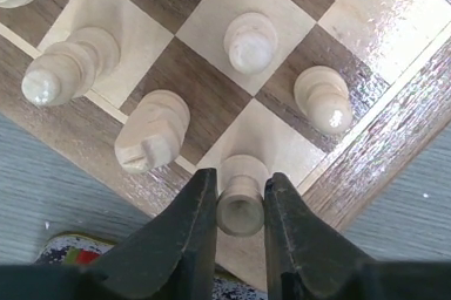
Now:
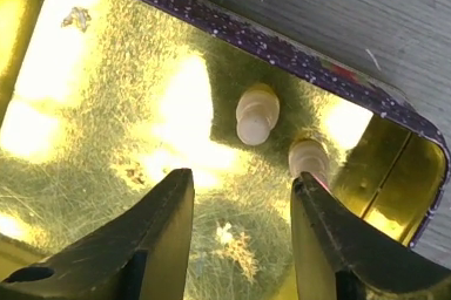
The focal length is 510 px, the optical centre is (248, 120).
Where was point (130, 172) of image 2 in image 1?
out of view
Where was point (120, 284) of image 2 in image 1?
on the gripper
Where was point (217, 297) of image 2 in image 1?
out of view
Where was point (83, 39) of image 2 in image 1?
out of view
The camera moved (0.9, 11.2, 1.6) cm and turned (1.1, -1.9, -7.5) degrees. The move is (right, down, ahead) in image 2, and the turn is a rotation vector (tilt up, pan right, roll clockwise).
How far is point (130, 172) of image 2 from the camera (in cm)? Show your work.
Same point in image 1: out of view, so can't triangulate
Depth ~ 21.0 cm
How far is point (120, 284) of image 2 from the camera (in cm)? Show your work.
Same point in image 1: it moves with the camera, so can't triangulate
Depth ~ 6.8 cm
